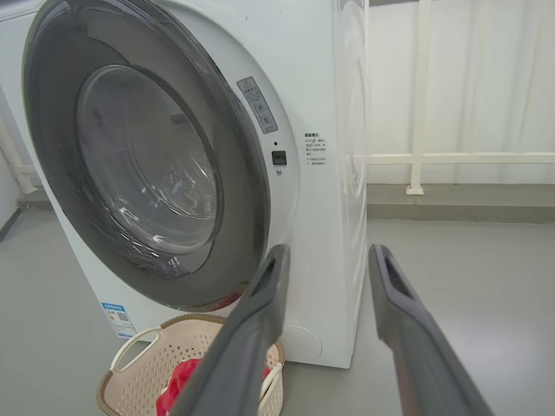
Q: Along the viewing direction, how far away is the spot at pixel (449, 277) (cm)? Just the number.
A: 82.1
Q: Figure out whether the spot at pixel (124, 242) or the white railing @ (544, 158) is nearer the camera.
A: spot at pixel (124, 242)
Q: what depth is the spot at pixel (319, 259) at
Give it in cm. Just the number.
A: 50.2
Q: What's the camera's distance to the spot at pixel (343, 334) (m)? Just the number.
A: 0.547
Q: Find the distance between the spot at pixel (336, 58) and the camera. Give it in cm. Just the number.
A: 38.2
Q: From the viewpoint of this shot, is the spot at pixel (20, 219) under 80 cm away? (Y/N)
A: N
